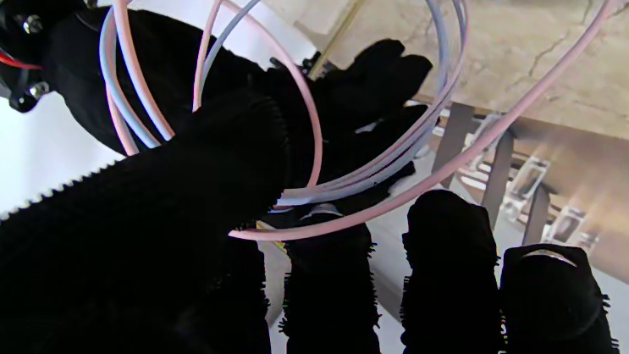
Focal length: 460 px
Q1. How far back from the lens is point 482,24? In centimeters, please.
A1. Around 42.1 centimeters.

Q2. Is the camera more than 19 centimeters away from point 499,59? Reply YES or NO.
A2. YES.

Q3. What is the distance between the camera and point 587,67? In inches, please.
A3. Around 14.9 inches.

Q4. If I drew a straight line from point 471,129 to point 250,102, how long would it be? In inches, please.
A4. Around 25.6 inches.

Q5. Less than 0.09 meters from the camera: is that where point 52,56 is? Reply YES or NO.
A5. NO.

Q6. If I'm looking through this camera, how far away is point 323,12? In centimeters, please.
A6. Around 67.0 centimeters.

